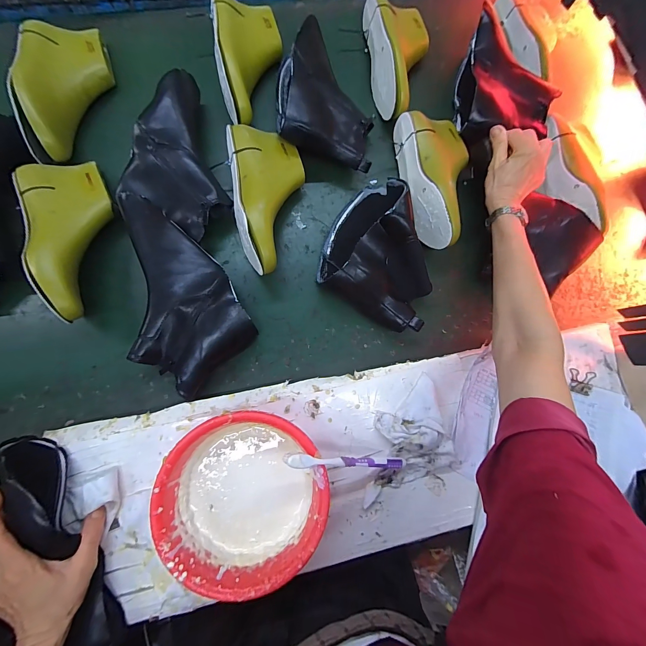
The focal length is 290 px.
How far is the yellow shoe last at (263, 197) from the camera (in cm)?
46.4
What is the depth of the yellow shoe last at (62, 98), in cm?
47.2
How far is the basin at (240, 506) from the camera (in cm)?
36.6
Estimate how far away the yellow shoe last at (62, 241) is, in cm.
43.0
